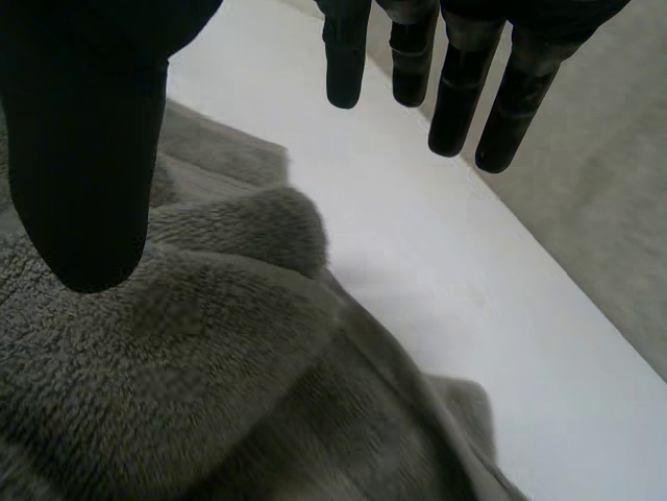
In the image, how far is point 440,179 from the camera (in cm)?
57.8

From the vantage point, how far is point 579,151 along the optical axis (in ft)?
1.736

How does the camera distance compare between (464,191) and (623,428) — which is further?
(464,191)

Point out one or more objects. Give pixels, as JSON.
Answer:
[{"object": "rumpled towel", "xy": [208, 355]}]

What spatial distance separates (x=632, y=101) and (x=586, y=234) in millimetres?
165

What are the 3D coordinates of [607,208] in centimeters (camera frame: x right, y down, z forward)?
(34.6, -4.8, 50.8)

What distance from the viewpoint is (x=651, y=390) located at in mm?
431

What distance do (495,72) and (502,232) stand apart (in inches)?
9.75

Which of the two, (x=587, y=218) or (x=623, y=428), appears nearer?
(x=623, y=428)

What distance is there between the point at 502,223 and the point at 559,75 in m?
0.209

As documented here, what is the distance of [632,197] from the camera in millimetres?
488

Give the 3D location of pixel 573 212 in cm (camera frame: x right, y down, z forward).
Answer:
(32.1, -4.6, 53.6)

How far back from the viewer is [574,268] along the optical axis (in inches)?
21.14

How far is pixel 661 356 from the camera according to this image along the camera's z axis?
47.0cm

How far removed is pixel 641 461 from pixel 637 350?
0.181 meters

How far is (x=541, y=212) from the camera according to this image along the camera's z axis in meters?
0.567

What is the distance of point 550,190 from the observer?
557 mm
